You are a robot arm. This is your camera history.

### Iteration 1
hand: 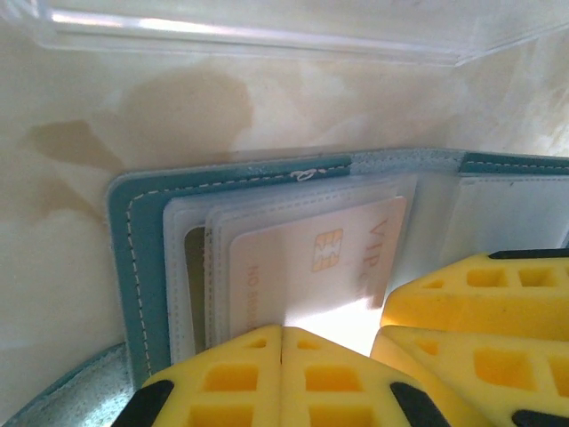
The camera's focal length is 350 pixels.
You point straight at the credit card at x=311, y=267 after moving 0.008 meters right and 0.021 meters up.

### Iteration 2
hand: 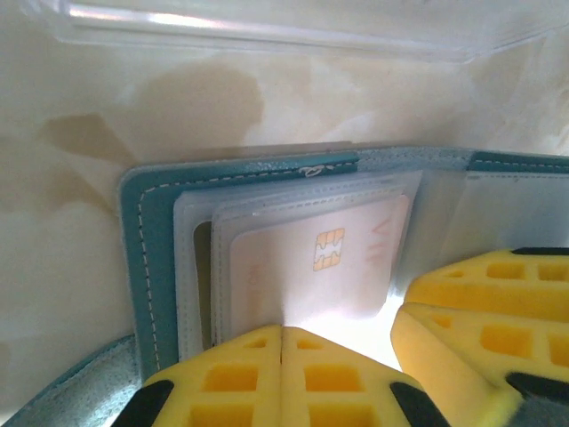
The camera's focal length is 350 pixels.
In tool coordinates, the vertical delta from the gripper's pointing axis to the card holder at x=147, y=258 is 0.033 meters up.

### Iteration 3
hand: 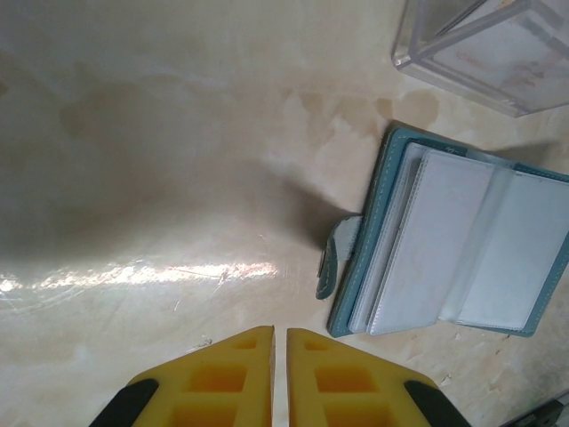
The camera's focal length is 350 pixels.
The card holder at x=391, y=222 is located 0.088 meters from the end effector's fingertips.

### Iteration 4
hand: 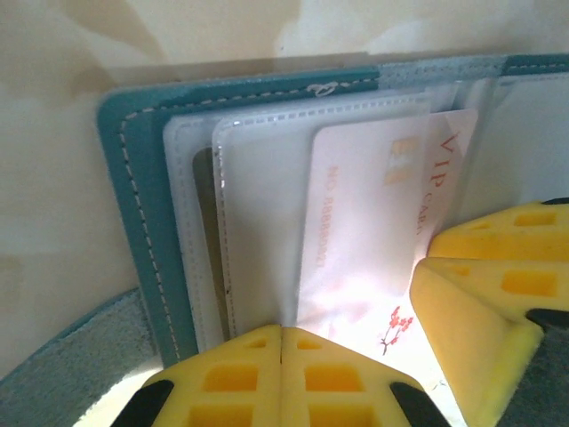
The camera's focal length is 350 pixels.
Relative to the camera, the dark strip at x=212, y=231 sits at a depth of 0.069 meters.

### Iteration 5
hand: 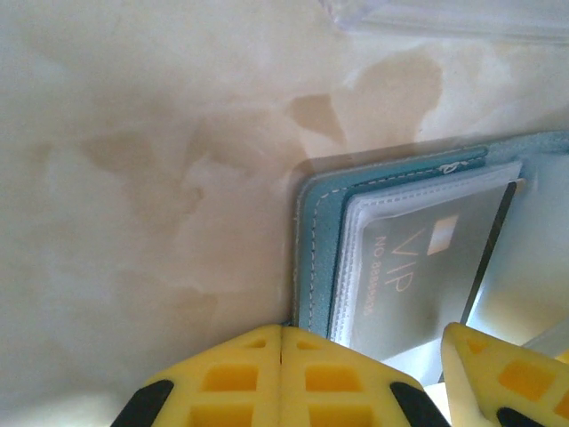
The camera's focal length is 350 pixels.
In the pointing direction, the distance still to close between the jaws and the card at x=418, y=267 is 0.012 meters.
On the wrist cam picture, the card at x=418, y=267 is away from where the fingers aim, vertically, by 0.017 meters up.
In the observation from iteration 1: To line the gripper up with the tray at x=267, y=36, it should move 0.003 meters left and 0.074 meters up.
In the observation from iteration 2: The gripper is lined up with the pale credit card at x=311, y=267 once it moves 0.008 meters right and 0.020 meters up.
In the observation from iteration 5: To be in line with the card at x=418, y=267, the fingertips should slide 0.038 meters right.
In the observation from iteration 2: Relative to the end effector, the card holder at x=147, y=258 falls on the left.
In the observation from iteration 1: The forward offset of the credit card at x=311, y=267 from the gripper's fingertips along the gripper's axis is 0.006 meters.
